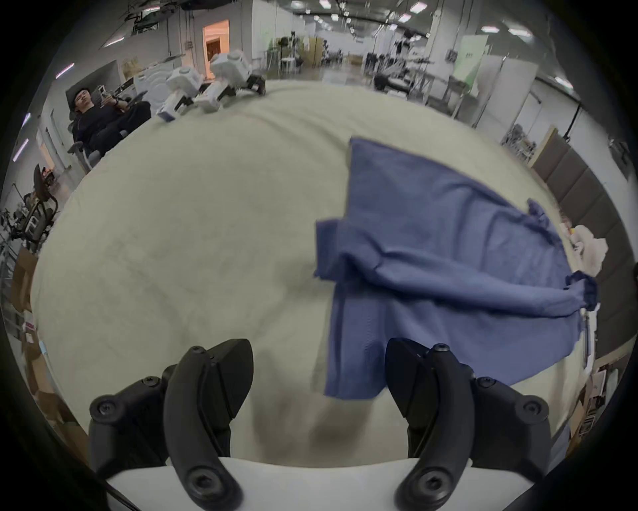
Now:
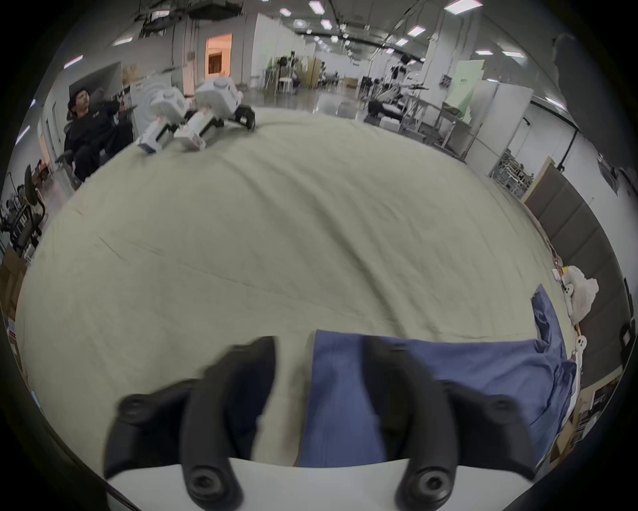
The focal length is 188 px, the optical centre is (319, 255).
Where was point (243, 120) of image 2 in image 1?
[255, 87]
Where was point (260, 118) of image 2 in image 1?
[270, 87]
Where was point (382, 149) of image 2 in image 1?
[385, 105]
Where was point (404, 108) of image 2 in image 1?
[411, 82]
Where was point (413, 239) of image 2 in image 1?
[413, 157]
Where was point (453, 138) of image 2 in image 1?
[462, 111]
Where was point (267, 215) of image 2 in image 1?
[286, 137]
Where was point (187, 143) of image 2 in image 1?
[206, 106]
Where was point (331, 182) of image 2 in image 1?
[339, 121]
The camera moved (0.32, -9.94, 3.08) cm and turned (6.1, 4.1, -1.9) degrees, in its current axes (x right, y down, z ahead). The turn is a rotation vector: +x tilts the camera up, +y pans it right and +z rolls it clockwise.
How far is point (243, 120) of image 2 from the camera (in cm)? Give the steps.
Same point in image 1: (255, 87)
Lens distortion: too large to triangulate
Depth: about 41.7 cm
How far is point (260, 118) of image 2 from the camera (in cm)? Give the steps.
Same point in image 1: (270, 87)
Lens distortion: too large to triangulate
Depth: about 49.7 cm
